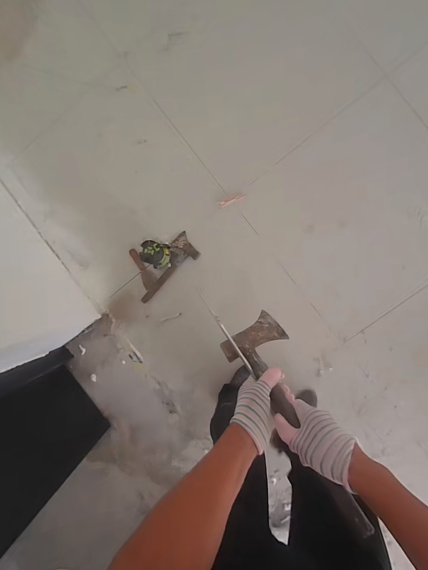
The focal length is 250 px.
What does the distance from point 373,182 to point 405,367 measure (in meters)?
0.83

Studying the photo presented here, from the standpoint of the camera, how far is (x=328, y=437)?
1.227ft

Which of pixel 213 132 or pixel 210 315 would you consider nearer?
pixel 210 315

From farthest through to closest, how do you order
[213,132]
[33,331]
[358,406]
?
[213,132]
[358,406]
[33,331]

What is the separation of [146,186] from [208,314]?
2.124 feet

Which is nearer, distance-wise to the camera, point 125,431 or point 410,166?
point 410,166

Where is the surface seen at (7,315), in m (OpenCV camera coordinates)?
(-0.728, 0.109, 0.891)

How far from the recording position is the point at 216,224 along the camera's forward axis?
3.629 feet

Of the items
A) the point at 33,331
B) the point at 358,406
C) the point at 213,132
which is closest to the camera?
the point at 33,331

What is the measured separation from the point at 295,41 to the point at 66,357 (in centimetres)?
180.4

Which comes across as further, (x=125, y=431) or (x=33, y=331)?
(x=125, y=431)

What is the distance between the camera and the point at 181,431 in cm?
119.5

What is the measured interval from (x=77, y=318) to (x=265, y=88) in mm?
1482

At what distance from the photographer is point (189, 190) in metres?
1.10

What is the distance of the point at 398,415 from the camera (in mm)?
1108

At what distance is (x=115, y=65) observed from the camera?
1148 mm

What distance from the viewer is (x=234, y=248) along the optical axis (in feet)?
3.74

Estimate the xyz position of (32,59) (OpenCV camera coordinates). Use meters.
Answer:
(-0.790, -0.981, 1.097)

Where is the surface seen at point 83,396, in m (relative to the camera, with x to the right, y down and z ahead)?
(-0.609, 0.520, 1.181)

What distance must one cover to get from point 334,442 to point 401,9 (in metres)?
1.41

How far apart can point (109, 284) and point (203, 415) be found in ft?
2.46

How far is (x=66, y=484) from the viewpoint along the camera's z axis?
3.585 feet

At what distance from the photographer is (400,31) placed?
3.042 feet
